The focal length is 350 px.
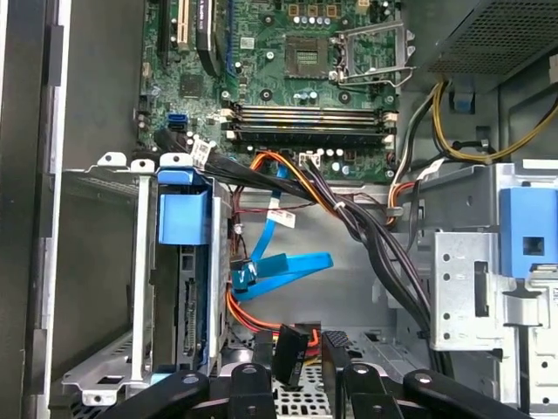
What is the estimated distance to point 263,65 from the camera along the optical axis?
1.085ft

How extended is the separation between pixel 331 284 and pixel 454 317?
16.7 centimetres

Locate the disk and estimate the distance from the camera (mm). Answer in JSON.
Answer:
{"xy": [187, 287], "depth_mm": 186}

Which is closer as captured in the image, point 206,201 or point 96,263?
point 206,201

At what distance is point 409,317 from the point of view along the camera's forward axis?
29.6cm

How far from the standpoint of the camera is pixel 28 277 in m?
0.162

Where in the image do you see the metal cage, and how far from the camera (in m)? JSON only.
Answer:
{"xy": [139, 287], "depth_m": 0.182}

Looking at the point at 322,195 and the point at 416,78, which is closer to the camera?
the point at 322,195

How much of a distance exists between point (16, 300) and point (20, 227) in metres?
0.035

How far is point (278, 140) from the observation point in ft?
1.022

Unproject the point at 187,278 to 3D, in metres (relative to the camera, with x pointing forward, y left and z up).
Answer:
(0.184, 0.047, -0.034)

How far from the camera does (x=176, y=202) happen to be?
18.1 centimetres

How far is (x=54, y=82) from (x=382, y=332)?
321mm

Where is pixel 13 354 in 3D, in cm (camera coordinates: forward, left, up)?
(16.0, 12.3, -6.6)

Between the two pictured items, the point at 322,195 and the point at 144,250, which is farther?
the point at 322,195

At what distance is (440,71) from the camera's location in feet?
0.988

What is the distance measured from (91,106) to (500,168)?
0.251 meters

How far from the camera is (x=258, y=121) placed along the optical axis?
1.048ft

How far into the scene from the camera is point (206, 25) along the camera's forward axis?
0.261 metres
